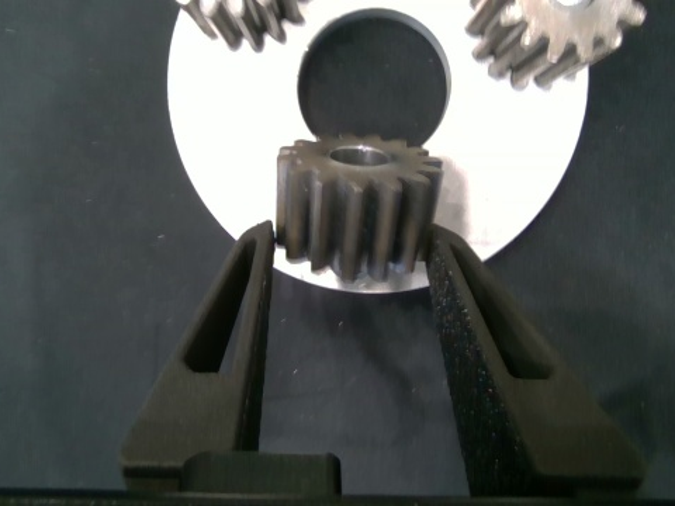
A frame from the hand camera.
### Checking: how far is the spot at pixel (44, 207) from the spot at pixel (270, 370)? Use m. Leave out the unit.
0.103

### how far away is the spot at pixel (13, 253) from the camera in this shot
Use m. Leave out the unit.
0.162

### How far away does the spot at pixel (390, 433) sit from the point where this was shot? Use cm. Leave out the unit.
17.1

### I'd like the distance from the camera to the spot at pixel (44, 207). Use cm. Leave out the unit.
16.1

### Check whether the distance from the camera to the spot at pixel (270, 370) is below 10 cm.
No.

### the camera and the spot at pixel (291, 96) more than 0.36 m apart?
No.

